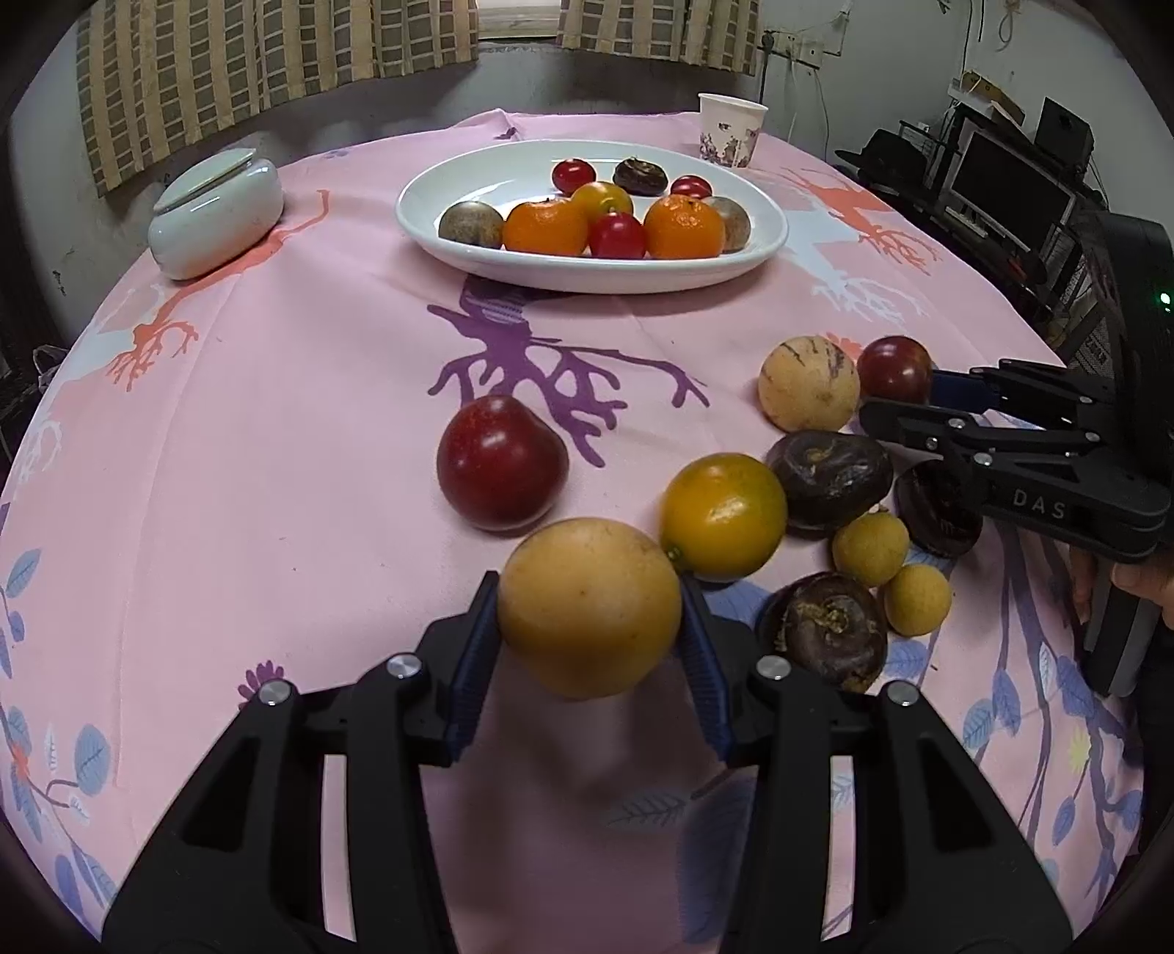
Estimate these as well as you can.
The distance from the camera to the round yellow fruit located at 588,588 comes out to 9.5 centimetres.
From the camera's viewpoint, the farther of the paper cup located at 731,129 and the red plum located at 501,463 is the paper cup.
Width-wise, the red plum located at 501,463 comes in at 3.9 centimetres.
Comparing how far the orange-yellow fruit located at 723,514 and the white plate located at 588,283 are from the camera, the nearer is the orange-yellow fruit.
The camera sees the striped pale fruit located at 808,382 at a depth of 15.1 centimetres.
